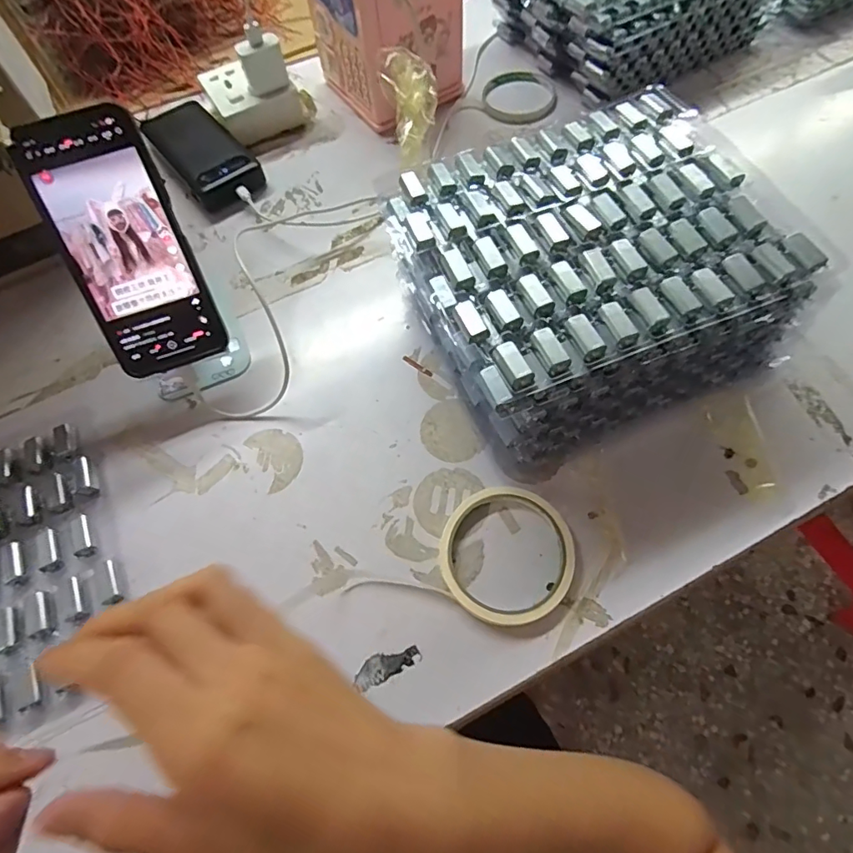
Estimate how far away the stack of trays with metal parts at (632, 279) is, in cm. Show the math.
Edge pixels: (434, 342), (775, 190)
Actual size across the view ~ 29.4 cm
Size in the image = sqrt((775 - 434)**2 + (342 - 190)**2) = 373 px
Focal length ~ 490 px
Distance = focal length * actual size / size in the image = 490 * 29.4 / 373 = 38.6 cm
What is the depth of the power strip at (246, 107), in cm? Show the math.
Edge pixels: (236, 61), (271, 139)
Actual size across the view ~ 9.8 cm
Size in the image = sqrt((271 - 236)**2 + (139 - 61)**2) = 85 px
Distance = focal length * actual size / size in the image = 490 * 9.8 / 85 = 56.5 cm
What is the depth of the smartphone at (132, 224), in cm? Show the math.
Edge pixels: (60, 113), (185, 366)
Actual size across the view ~ 20.7 cm
Size in the image = sqrt((185 - 60)**2 + (366 - 113)**2) = 282 px
Distance = focal length * actual size / size in the image = 490 * 20.7 / 282 = 36.0 cm
